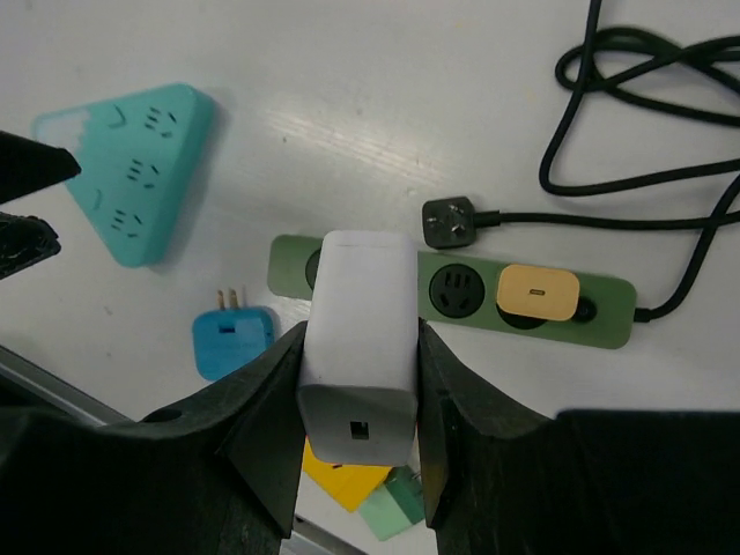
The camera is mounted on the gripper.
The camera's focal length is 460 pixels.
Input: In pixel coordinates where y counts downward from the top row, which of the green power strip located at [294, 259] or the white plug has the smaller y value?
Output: the green power strip
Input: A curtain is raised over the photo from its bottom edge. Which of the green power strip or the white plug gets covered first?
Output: the white plug
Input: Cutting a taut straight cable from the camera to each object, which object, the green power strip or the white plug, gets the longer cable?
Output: the green power strip
